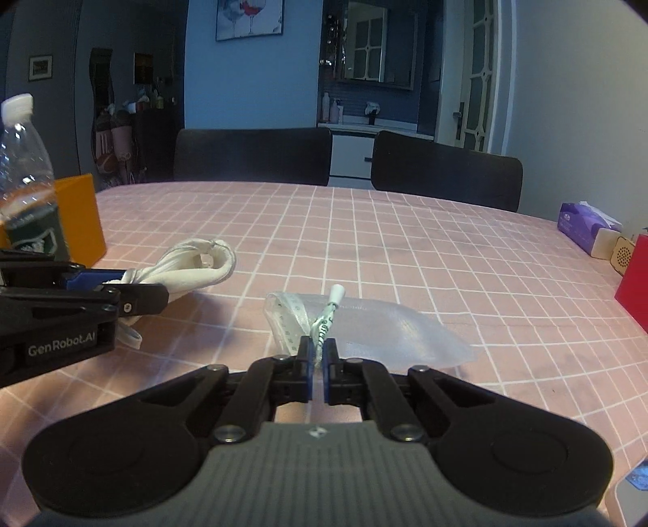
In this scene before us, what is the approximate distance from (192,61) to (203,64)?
8.1 centimetres

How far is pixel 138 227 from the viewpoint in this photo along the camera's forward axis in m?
0.431

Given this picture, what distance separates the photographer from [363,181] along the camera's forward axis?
188.1 cm

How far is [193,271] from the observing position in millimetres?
182

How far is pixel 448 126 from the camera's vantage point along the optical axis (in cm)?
158.8

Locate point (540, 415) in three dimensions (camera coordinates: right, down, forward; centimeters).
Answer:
(5.7, 3.7, 5.7)

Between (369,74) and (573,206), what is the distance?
6.490 ft

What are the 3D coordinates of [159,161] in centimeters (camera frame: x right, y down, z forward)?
(-165.3, -114.0, 264.4)

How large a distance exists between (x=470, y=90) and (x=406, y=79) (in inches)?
29.40

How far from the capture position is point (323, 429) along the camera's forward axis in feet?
0.202

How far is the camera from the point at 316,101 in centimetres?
158.9

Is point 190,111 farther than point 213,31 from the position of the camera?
Yes

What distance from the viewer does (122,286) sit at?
14.1 cm

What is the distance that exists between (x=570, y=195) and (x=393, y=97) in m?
1.819

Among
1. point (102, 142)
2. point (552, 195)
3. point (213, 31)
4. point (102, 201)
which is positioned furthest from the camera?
point (102, 142)

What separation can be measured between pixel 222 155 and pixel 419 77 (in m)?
1.970

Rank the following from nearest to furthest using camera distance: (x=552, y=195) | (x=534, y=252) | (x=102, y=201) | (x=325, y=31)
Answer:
(x=534, y=252) < (x=102, y=201) < (x=552, y=195) < (x=325, y=31)

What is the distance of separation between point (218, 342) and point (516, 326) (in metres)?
0.290

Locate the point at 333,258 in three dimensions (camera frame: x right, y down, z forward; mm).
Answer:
(15, -18, 369)

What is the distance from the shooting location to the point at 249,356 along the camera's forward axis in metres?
0.225

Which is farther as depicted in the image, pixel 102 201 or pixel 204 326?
pixel 102 201

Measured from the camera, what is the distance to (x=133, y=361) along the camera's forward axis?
0.674 feet
